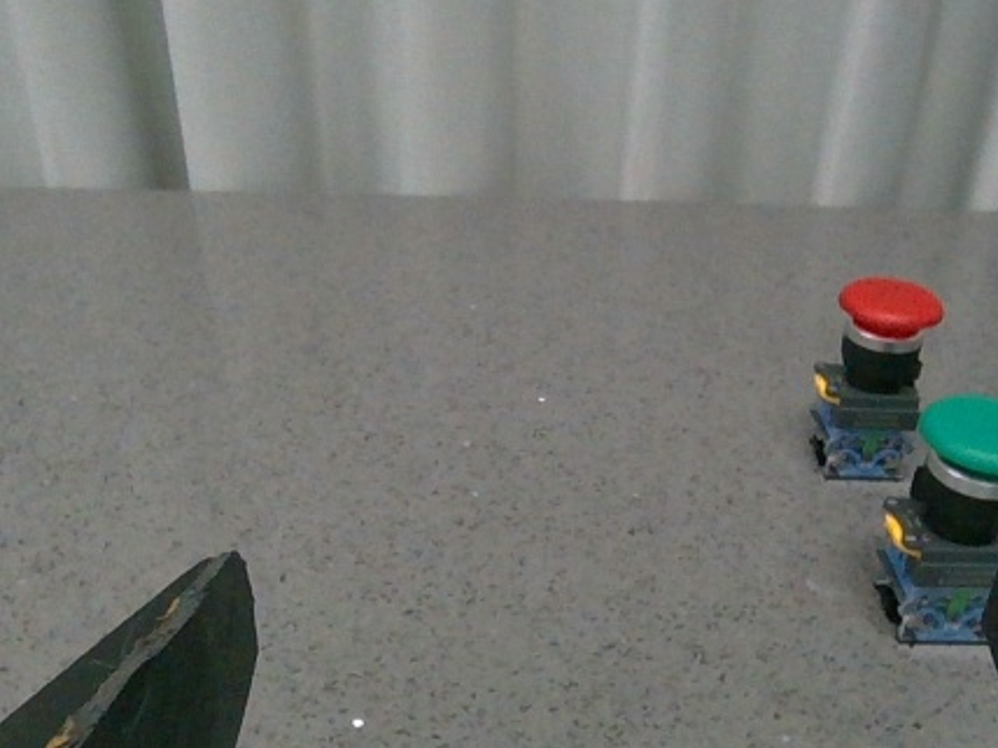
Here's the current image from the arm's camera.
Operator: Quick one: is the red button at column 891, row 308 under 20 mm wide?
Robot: no
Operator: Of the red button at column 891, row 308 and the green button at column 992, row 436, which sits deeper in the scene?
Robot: red button
